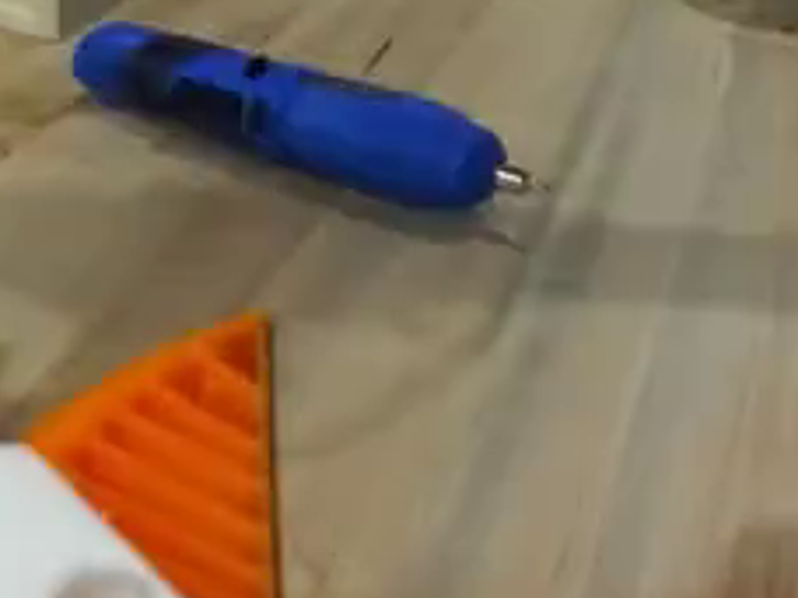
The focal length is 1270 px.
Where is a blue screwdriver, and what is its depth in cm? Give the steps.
Position in the image: (376, 138)
Endpoints: (75, 54), (532, 185)
Size in pixels = √((532 - 75)² + (185 - 54)²) = 475 px
Actual size ≈ 21.9 cm
Depth = focal length × actual size / size in pixels = 1270 × 21.9 / 475 = 58.6 cm
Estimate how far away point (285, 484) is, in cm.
40.6
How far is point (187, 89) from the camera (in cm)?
57.4
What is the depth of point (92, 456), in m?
0.166
